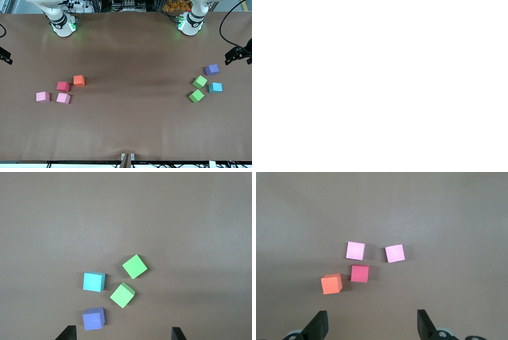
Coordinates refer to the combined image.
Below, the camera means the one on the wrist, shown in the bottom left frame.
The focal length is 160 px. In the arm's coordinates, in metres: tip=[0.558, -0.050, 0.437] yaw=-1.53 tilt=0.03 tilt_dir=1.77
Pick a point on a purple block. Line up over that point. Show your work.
Purple block: pixel (92, 318)
Spot straight below the gripper: (135, 279)
Error right in the image ≈ -0.152 m
Error up in the image ≈ -0.131 m
Image right, in the arm's axes = (cos(yaw), sin(yaw)) = (cos(-1.53), sin(-1.53)) = (0.041, -0.999)
Image up, in the arm's axes = (-sin(yaw), cos(yaw)) = (0.999, 0.041)
Move = error right · image right + error up · image up = -0.152 · (0.041, -0.999) + (-0.131) · (0.999, 0.041) = (-0.137, 0.146) m
New position = tip + move = (0.558, -0.050) + (-0.137, 0.146) = (0.421, 0.096) m
Length of the move = √((-0.137)² + 0.146²) = 0.200 m
Lined up already (within 0.02 m)? 0.200 ≥ 0.02, so no
